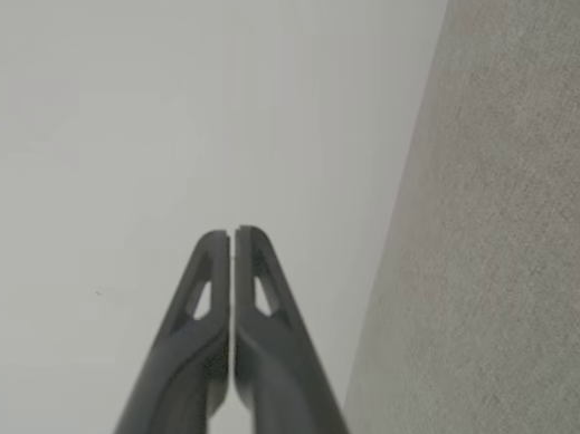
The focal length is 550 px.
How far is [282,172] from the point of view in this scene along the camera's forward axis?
64.2cm

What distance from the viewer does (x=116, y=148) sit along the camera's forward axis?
1.915 feet

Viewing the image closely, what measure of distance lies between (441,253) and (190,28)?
33.5 cm

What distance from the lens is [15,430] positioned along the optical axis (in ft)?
2.527

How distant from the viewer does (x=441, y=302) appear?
0.354 meters

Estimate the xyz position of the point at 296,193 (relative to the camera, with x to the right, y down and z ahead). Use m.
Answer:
(0.008, -0.029, 0.660)

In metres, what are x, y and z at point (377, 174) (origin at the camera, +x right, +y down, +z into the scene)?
(0.101, -0.051, 0.664)

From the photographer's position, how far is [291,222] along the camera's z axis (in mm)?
681

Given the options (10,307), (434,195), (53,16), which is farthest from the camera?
(10,307)

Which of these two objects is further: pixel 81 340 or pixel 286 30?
pixel 81 340

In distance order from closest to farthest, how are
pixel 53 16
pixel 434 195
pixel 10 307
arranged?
pixel 434 195 → pixel 53 16 → pixel 10 307

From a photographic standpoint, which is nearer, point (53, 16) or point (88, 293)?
point (53, 16)

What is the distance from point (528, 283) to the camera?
26.1 centimetres

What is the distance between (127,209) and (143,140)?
0.293 feet

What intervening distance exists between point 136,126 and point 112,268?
0.186m

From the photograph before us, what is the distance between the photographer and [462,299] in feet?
1.065

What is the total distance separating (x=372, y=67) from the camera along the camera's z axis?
59.0 centimetres

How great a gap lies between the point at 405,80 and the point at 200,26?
229 millimetres

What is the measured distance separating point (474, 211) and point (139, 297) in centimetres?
48.6

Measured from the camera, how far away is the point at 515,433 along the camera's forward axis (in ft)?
0.899

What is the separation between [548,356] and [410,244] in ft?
0.556

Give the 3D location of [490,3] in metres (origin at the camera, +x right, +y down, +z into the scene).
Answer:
(0.107, -0.114, 0.297)

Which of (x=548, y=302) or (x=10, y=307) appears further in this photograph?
(x=10, y=307)
